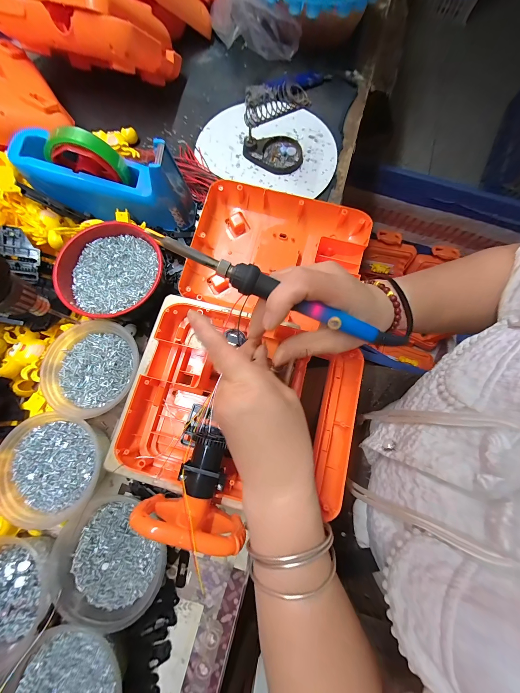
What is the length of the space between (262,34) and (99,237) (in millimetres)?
480

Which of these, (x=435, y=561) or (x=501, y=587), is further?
(x=435, y=561)

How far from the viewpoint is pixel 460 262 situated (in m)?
0.273

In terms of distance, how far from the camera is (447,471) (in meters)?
0.195

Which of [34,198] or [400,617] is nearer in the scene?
[400,617]

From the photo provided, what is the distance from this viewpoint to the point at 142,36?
13.31 inches

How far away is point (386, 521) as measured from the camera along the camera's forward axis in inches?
9.04

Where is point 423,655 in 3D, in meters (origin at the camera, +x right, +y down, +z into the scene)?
(0.098, 0.186, 0.152)

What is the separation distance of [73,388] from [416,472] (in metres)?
0.363

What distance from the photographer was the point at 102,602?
9.81 inches

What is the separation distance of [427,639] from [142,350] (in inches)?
14.35

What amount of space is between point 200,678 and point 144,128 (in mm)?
749

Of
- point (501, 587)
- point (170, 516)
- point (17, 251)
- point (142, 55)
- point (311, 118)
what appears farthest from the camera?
point (311, 118)

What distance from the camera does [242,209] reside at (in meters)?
0.367

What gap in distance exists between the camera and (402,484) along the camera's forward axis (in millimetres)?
226

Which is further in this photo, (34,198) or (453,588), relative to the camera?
(34,198)

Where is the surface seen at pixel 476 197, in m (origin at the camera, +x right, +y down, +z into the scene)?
(0.687, -0.473, 0.808)

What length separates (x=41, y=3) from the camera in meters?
0.309

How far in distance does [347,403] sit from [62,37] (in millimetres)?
598

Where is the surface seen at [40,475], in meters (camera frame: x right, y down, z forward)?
(-0.239, 0.141, 0.270)

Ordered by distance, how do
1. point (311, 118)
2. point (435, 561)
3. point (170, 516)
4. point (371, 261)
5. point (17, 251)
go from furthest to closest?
point (371, 261) > point (311, 118) > point (17, 251) > point (170, 516) > point (435, 561)

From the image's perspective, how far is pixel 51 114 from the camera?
333 millimetres

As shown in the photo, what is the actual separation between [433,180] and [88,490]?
3.669ft
